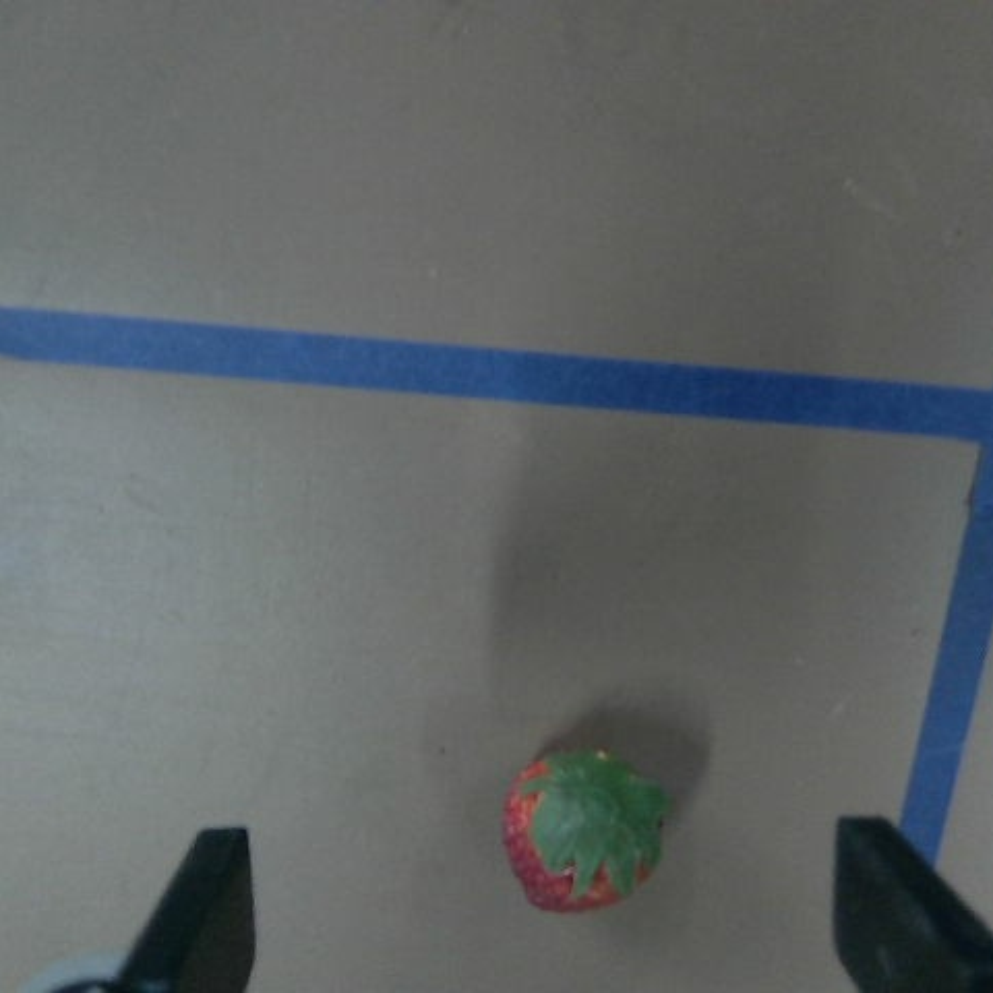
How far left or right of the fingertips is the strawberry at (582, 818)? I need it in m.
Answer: Right: 0.010 m.
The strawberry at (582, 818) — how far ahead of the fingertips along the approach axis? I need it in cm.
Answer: 2.3 cm.
